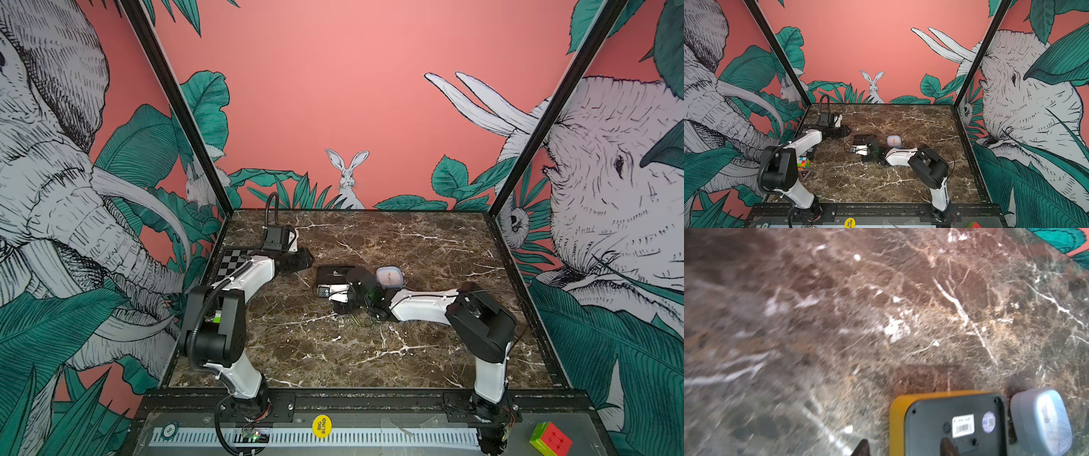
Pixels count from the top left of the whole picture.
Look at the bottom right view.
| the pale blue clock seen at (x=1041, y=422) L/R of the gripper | Right. |
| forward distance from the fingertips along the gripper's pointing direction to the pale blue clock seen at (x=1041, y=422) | 0.11 meters. |
